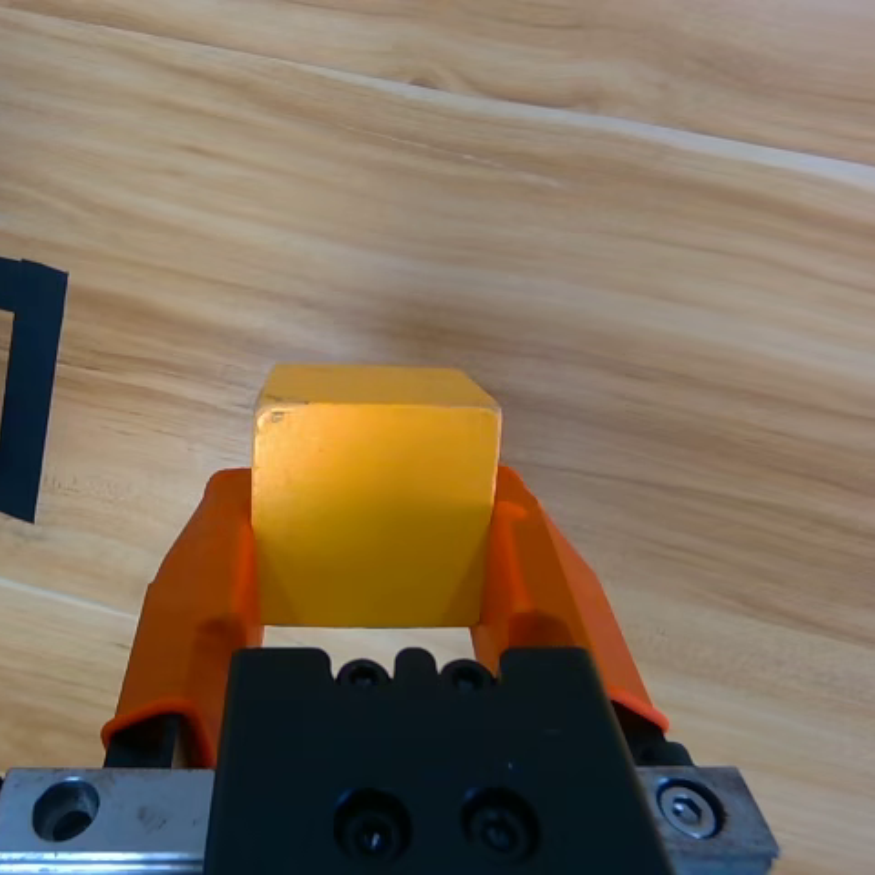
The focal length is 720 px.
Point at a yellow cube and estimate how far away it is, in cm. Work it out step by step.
Position in the image: (376, 460)
Opposite edges: (251, 493), (492, 501)
Apparent size = sqrt((492 - 251)^2 + (501 - 493)^2) = 241 px
Real size ≈ 4.1 cm
Distance = focal length * real size / apparent size = 720 * 4.1 / 241 = 12.2 cm
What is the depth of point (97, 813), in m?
0.07
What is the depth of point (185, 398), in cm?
27.3
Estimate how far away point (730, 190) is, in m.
0.23
